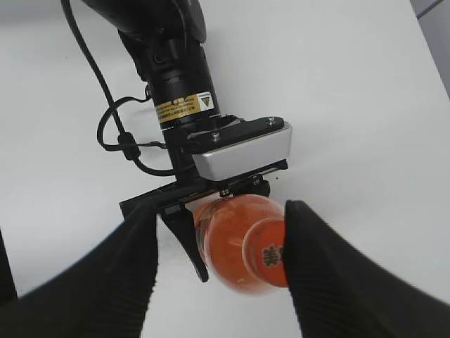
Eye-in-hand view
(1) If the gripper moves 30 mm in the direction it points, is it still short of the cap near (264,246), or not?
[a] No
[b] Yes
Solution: [a] No
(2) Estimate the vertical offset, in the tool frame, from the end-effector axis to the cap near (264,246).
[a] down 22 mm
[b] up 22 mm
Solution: [a] down 22 mm
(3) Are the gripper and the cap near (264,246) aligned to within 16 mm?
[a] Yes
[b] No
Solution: [b] No
